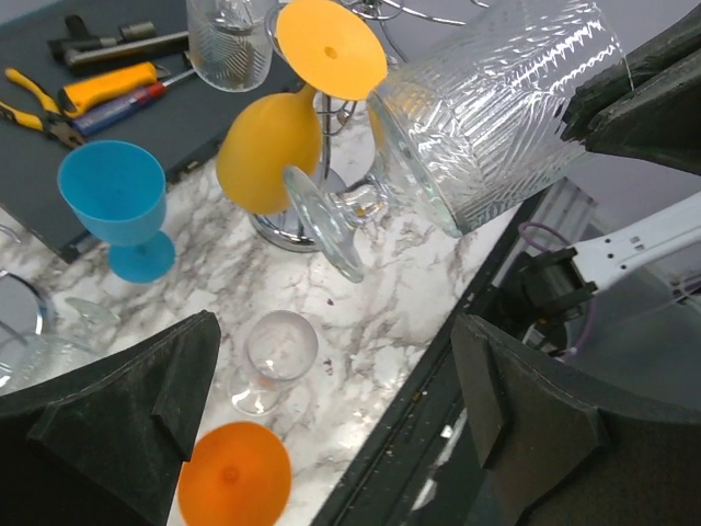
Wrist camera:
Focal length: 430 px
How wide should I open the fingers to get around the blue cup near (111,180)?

7.8 cm

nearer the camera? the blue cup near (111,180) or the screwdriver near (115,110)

the blue cup

